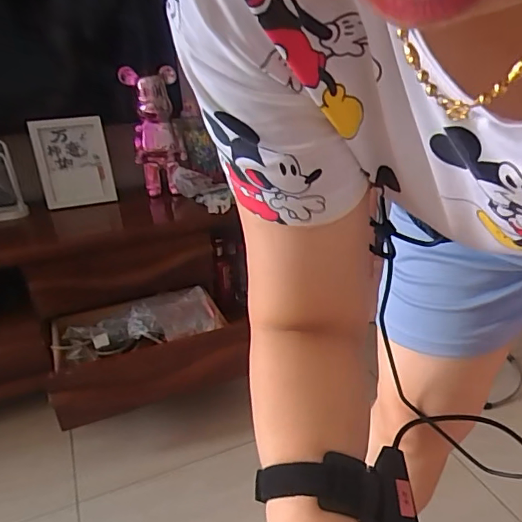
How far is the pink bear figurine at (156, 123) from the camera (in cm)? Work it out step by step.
Edges: (162, 65), (178, 195)
Real size ≈ 36.5 cm
Size in pixels = √((178 - 162)² + (195 - 65)²) = 131 px
Focal length ≈ 490 px
Depth = focal length · real size / size in pixels = 490 · 36.5 / 131 = 136.5 cm
